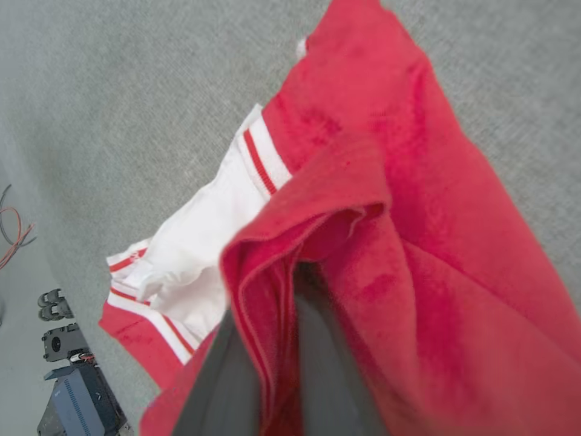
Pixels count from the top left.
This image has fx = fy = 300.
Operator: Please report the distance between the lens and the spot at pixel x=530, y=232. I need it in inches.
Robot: 4
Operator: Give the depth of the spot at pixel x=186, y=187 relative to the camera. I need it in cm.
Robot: 14
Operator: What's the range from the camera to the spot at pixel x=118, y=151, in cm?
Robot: 17
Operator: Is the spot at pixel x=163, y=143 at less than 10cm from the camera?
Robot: No
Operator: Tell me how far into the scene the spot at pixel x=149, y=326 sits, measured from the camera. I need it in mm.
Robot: 144
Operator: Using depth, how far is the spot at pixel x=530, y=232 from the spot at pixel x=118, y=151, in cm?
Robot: 19
